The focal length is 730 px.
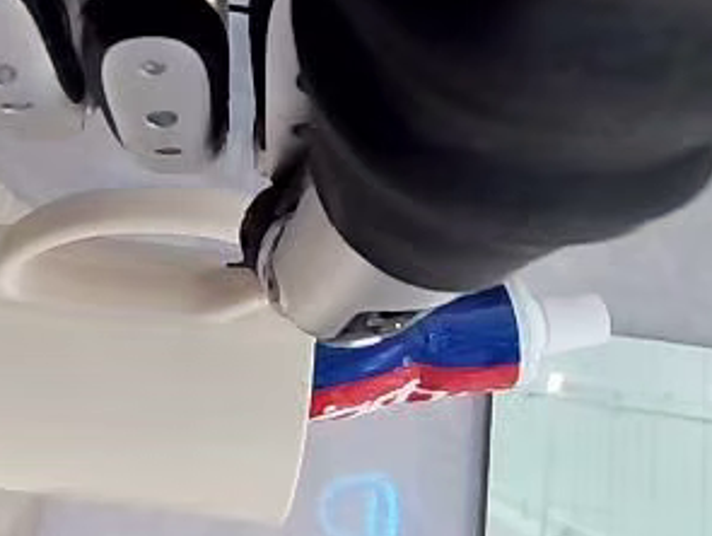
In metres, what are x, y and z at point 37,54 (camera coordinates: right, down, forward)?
(-0.046, -0.031, 0.098)

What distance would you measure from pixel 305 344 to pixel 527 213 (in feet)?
0.429

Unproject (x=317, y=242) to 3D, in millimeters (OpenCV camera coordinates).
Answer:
(-6, -4, 107)

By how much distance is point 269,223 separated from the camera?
12.0 cm

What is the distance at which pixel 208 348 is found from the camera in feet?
0.593

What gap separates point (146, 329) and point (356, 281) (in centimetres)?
8.7

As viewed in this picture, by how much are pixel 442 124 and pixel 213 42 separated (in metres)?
0.041

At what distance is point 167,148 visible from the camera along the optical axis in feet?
0.382

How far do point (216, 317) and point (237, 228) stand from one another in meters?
0.032

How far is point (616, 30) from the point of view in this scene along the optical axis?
6.2cm

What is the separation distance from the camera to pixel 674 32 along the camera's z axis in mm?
62

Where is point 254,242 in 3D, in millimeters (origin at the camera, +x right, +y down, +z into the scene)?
(-18, -5, 129)

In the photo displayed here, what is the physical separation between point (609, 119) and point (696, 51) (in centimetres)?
1.0

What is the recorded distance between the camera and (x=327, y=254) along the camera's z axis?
0.352 ft

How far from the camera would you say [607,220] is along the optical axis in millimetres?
86

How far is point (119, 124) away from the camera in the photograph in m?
0.109

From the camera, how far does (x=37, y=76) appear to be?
10.2cm
